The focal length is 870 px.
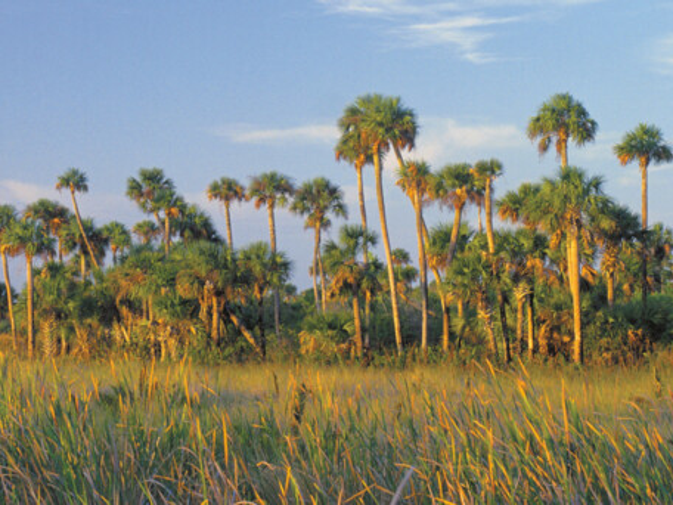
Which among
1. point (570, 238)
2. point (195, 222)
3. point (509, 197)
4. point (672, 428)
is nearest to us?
point (672, 428)

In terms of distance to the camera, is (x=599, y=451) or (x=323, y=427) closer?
(x=599, y=451)

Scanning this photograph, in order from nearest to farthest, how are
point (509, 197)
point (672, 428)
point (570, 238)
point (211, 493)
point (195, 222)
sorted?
point (211, 493), point (672, 428), point (570, 238), point (509, 197), point (195, 222)

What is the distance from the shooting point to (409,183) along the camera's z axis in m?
48.9

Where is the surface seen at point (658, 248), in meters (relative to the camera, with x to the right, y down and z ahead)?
(22.41, -0.26, 66.33)

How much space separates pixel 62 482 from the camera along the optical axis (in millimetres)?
4573

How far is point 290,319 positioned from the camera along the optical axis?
63.0 m

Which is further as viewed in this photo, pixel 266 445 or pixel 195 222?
pixel 195 222

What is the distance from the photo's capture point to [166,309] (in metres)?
41.6

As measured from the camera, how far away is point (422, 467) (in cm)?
461

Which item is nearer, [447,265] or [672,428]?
[672,428]

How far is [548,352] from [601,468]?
40204 mm

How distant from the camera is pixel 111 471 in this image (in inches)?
194

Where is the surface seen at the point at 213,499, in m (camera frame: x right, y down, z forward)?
(-0.64, 1.29, 4.51)

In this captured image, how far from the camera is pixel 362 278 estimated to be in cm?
4644

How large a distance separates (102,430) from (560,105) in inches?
2158

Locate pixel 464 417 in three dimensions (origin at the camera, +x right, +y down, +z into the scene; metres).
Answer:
(0.80, 1.05, 5.79)

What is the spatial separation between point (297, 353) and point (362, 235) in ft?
30.5

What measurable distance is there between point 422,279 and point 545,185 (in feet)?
28.9

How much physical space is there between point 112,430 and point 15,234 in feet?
169

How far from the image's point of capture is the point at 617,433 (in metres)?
5.37

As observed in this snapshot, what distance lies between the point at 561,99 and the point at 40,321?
1391 inches

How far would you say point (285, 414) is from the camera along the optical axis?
6650 millimetres
